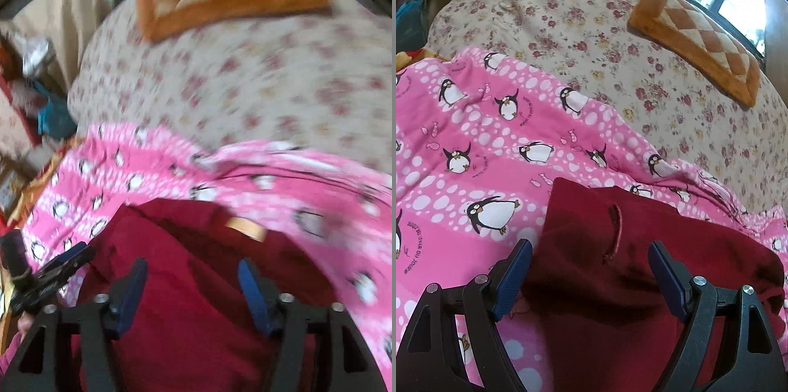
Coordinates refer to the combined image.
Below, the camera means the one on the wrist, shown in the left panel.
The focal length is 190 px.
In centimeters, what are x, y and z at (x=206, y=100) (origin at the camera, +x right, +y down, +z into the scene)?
(2.1, -17.6, 31.2)

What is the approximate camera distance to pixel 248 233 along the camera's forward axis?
0.24m

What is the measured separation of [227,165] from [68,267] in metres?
0.27

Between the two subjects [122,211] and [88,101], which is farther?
[88,101]

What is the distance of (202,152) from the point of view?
12.08 inches

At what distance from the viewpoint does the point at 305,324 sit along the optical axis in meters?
0.05

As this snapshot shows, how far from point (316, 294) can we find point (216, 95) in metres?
0.33

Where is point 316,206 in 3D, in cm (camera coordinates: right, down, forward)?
(17.8, 1.1, 23.3)

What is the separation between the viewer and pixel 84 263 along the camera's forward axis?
0.21 m

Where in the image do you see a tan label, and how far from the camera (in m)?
(245,227), 0.241 m

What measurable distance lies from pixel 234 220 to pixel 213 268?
7.7cm

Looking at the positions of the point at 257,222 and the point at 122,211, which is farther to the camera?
the point at 122,211

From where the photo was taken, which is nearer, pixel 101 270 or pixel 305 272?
pixel 305 272

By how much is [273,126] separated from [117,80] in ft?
1.43

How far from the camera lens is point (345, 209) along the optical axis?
0.21 metres

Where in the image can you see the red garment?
[188, 301]

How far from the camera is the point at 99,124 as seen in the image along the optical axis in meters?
0.50

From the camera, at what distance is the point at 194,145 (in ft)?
1.04

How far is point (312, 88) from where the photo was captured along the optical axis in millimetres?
209
